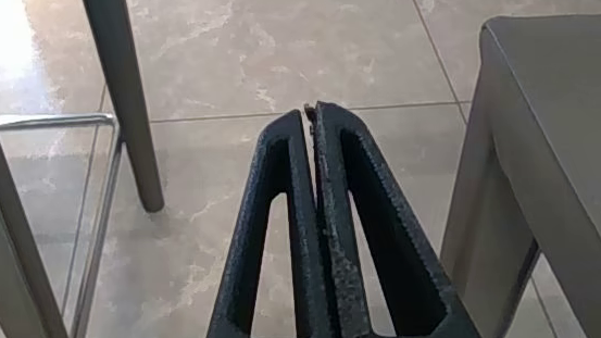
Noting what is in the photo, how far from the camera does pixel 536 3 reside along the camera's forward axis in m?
1.40

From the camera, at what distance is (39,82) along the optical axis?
122.8 centimetres

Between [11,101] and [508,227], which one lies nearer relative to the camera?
[508,227]

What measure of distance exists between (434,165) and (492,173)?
723mm

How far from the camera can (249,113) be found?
1.16 meters

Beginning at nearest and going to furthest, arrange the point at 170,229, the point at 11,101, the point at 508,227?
the point at 508,227 < the point at 170,229 < the point at 11,101

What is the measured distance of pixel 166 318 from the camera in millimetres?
866

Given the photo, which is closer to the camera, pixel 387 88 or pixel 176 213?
pixel 176 213

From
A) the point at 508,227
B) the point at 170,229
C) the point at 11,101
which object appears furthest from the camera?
the point at 11,101

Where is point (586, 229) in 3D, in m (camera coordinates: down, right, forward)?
(0.020, 0.095, 0.239)

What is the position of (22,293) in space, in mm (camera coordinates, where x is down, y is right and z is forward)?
(85, -189, 465)

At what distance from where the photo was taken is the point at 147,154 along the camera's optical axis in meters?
0.92

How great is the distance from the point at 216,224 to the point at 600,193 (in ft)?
2.54

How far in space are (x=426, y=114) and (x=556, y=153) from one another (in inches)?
35.51

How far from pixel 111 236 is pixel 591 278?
0.81 m

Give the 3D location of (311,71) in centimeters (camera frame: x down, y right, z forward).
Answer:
(-17.3, 1.8, 124.0)

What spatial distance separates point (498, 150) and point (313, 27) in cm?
106.5

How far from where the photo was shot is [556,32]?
315mm

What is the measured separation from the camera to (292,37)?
132.2 centimetres

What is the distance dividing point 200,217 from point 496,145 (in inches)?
28.15

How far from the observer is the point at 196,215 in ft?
3.25

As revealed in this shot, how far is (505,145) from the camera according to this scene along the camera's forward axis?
12.07 inches
